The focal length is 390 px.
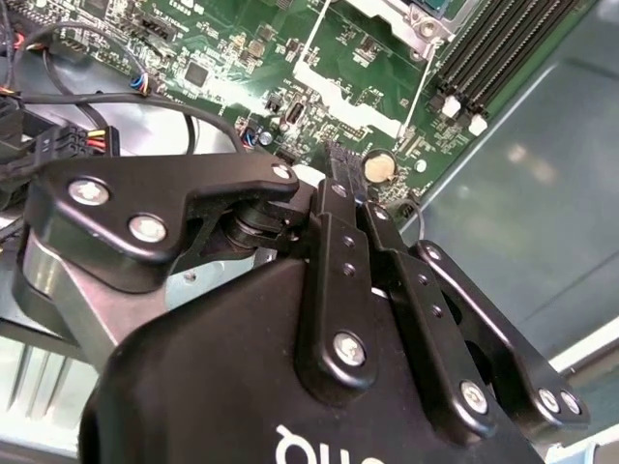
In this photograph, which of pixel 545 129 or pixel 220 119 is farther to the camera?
pixel 220 119

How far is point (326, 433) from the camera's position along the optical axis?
60 millimetres

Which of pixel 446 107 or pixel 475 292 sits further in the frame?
pixel 446 107

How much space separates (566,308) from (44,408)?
1.827 ft

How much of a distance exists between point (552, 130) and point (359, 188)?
0.383 ft

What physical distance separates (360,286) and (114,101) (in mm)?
196

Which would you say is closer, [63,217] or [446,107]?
[63,217]

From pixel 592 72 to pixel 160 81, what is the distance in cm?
22.7

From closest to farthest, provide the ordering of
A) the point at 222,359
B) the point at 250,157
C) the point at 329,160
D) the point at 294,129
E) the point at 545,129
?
the point at 222,359, the point at 250,157, the point at 329,160, the point at 545,129, the point at 294,129

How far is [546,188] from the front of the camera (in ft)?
0.58

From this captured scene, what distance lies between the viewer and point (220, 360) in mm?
61

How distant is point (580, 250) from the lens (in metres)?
0.15

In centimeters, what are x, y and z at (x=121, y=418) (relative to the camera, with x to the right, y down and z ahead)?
(-2.5, 2.5, 5.0)

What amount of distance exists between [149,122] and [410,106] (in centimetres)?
16.7

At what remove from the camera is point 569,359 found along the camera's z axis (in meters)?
0.13

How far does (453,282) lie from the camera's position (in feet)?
0.38

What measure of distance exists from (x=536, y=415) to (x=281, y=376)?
6.3cm

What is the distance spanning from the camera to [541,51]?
0.21 metres

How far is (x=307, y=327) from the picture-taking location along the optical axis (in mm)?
72

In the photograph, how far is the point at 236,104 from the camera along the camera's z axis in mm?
230

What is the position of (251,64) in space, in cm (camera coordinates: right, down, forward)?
(-3.1, -9.4, 21.6)

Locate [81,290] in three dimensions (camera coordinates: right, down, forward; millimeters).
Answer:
(-40, 11, 68)

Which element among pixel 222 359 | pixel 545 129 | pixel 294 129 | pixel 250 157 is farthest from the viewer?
pixel 294 129
